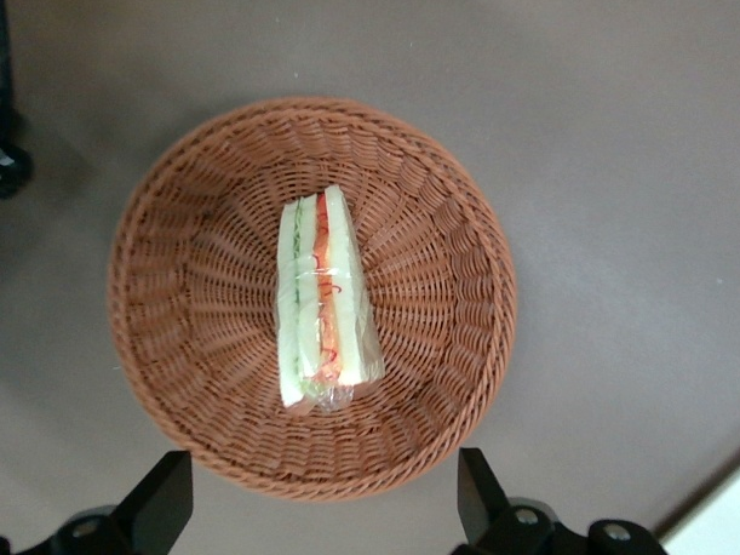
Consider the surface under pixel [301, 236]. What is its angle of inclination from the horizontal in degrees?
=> About 52 deg
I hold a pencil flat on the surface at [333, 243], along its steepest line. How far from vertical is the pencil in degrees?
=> About 41 deg
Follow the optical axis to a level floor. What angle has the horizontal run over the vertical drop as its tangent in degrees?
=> About 10 deg
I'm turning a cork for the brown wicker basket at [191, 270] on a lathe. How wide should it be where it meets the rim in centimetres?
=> About 27 cm
